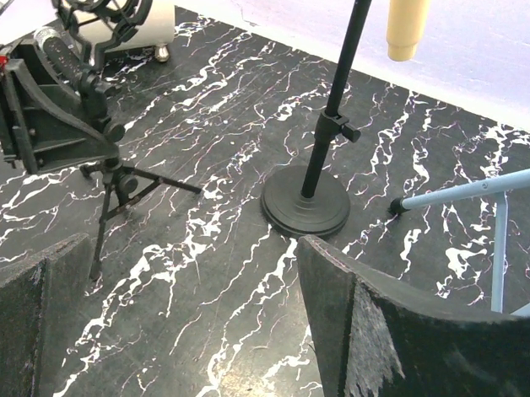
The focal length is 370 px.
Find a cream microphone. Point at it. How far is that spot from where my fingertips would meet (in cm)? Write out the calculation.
Where the fingertips would meet: at (192, 241), depth ~ 14.9 cm
Cream microphone: at (401, 29), depth ~ 32.7 cm
Ahead = object depth - fingertip depth = 32.7 - 14.9 = 17.8 cm
Right of the fingertips ~ 17.9 cm
Down from the fingertips ~ -17.0 cm
Total distance = sqrt(ahead**2 + right**2 + down**2) = sqrt(17.8**2 + 17.9**2 + (-17.0)**2) = 30.4 cm
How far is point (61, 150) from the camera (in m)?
0.338
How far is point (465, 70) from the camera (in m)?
0.573
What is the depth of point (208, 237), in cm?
44.9
